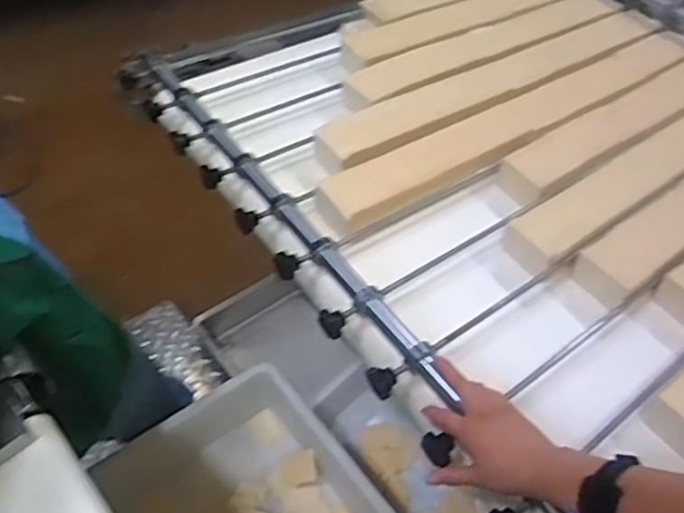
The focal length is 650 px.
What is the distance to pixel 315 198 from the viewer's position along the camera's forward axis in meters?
0.886

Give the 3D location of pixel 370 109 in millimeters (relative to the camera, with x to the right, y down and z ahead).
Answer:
(48, -246, 1075)

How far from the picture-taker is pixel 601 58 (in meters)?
1.139

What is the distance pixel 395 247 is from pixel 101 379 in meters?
0.448

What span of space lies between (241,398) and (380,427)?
18.11 inches

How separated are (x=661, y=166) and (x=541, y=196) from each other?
20.0 centimetres

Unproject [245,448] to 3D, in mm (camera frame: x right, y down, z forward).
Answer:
(-185, 376, 1301)

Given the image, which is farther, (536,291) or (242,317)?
(242,317)

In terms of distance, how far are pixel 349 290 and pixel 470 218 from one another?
0.253 m

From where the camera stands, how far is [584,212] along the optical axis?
0.911 meters

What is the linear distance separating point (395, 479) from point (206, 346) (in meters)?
0.622

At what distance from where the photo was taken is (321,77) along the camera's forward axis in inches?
44.91

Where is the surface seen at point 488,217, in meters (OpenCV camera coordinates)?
(0.218, -0.058, 0.939)

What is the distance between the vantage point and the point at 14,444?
2.377 ft

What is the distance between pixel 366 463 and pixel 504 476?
1.088 metres

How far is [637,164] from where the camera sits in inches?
36.63

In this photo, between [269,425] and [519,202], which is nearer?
[519,202]

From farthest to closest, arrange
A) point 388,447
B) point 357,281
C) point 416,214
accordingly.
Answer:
point 388,447
point 416,214
point 357,281

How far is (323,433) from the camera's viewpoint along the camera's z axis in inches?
46.96

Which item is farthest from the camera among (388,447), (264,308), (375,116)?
(264,308)

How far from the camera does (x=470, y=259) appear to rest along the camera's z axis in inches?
33.36

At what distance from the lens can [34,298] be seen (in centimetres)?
80.1

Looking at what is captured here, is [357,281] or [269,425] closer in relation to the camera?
[357,281]
